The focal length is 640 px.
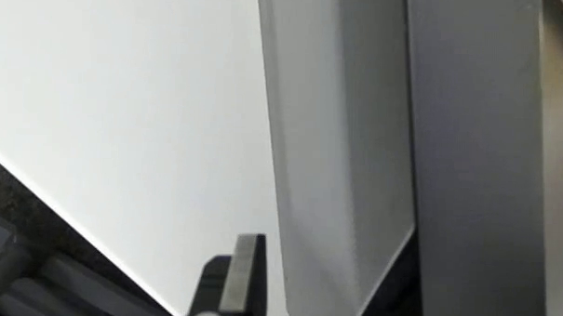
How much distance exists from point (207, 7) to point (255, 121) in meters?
0.069

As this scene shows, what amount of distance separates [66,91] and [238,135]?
0.097m

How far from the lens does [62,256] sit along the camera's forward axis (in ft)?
4.012

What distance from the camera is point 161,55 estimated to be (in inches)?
14.22

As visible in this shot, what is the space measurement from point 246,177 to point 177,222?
4.8cm

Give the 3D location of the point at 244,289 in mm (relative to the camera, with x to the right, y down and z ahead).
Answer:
(-8, 27, 131)

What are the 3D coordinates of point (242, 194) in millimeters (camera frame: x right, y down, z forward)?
(-23, 22, 377)

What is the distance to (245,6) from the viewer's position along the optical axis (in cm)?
36.4

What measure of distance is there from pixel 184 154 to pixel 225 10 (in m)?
0.085

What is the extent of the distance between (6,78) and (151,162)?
8.8cm

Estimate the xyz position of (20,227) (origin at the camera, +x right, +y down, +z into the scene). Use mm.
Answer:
(-508, 137, 1269)

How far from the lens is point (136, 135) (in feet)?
1.197

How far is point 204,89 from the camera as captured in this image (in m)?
0.367

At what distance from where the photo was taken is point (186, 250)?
0.377 meters

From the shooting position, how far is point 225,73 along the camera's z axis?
1.205 ft

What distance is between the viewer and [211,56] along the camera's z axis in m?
0.365

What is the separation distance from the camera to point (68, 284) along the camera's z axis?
120.9 centimetres
